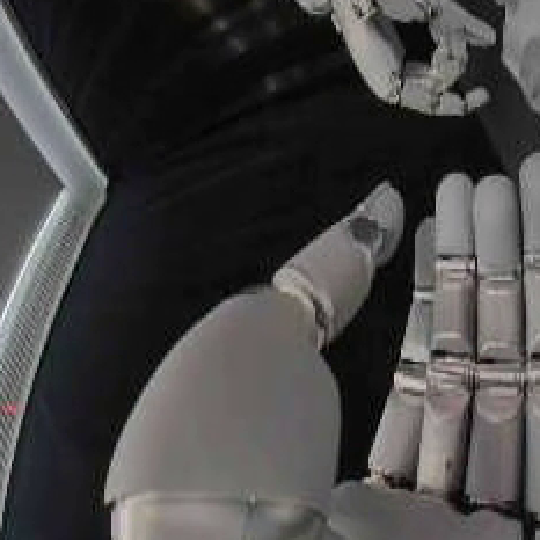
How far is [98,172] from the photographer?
5.211ft

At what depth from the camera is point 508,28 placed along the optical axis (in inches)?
10.11

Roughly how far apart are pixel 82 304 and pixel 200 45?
0.982 metres

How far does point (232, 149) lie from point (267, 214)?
1.506 ft

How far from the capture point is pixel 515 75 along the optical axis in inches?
10.61

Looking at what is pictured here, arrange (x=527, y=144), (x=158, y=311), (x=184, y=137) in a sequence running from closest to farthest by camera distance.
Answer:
(x=527, y=144)
(x=158, y=311)
(x=184, y=137)

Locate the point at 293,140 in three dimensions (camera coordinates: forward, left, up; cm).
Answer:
(126.1, -8.1, 41.8)

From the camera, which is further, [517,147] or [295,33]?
[295,33]

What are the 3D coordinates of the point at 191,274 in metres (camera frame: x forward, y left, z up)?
(1.073, 0.264, -0.010)

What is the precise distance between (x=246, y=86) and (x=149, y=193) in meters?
0.596

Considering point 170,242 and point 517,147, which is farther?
point 170,242

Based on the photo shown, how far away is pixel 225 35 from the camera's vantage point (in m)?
1.234

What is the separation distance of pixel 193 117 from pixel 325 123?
653mm

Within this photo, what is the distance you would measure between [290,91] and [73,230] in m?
1.131

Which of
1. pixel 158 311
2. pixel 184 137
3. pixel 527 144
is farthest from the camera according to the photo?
pixel 184 137

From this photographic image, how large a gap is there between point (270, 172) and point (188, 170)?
463 mm

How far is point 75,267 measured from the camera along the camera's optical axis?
141.8 cm

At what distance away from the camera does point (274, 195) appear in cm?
111.3

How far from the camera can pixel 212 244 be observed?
1.109 m

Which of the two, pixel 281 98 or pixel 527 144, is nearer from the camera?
pixel 527 144

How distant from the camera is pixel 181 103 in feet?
4.743

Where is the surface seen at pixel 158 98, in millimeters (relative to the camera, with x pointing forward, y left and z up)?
(1423, 545, 636)

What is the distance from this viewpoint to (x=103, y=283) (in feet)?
4.194
